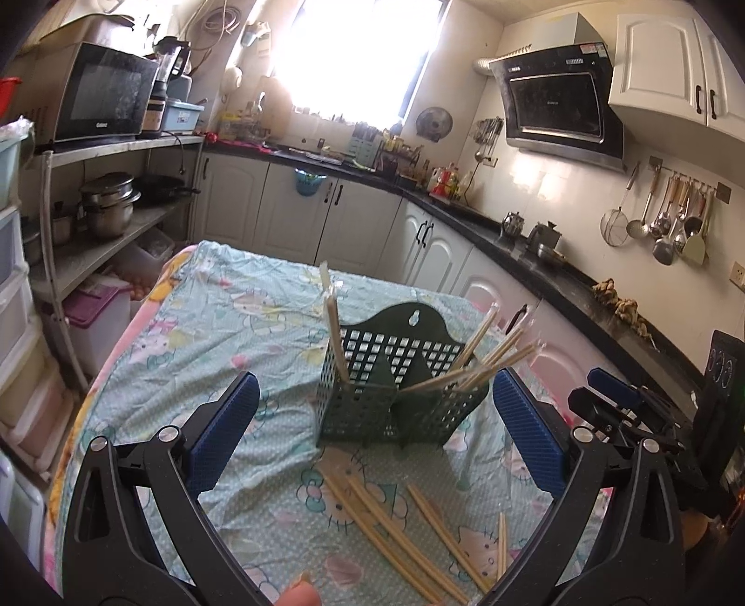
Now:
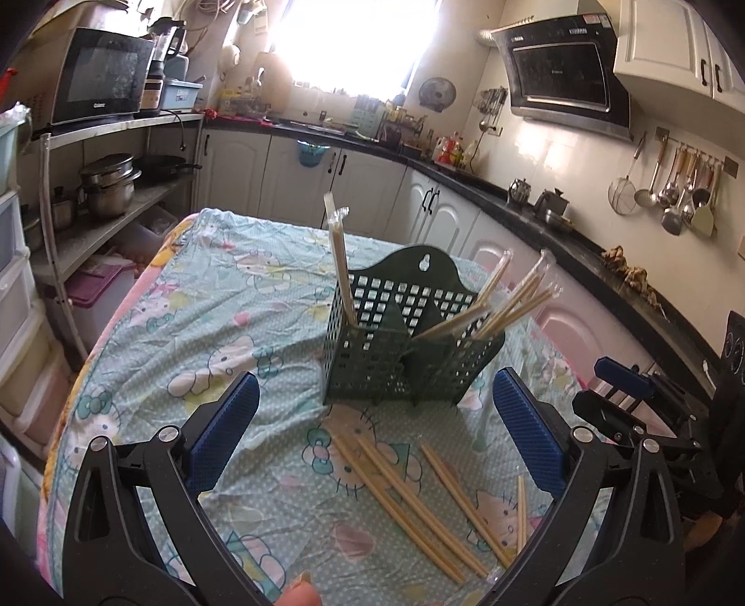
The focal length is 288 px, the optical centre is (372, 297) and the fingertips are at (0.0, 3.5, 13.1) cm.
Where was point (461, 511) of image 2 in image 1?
[443, 545]
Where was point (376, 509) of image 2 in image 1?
[364, 543]
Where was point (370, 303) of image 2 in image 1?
[362, 355]
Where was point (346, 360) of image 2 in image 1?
[338, 409]
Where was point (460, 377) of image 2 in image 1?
[446, 422]
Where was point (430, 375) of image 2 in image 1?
[417, 421]
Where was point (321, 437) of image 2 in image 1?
[314, 477]
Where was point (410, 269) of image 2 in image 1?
[400, 324]
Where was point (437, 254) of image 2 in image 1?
[427, 310]
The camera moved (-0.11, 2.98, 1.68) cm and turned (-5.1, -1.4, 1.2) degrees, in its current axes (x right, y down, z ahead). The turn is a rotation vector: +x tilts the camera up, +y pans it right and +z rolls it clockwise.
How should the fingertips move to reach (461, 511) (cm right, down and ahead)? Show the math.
Match in image 1: (443, 545)
Lens distortion: too large to triangulate
Estimated depth ≈ 20.9 cm
Right of the camera ≈ 8.5 cm
Down from the camera ≈ 20.6 cm
From the fingertips = (right, down, depth) - fingertips = (8.5, 20.6, 20.9) - (0.0, 3.5, 13.1) = (8.5, 17.1, 7.8) cm
Would the fingertips close on that exact spot? no
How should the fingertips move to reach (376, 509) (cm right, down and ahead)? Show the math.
Match in image 1: (364, 543)
Lens distortion: too large to triangulate
Estimated depth ≈ 19.9 cm
Right of the camera ≈ 0.4 cm
Down from the camera ≈ 18.3 cm
From the fingertips = (right, down, depth) - fingertips = (0.4, 18.3, 19.9) - (0.0, 3.5, 13.1) = (0.4, 14.8, 6.8) cm
Would the fingertips close on that exact spot? no
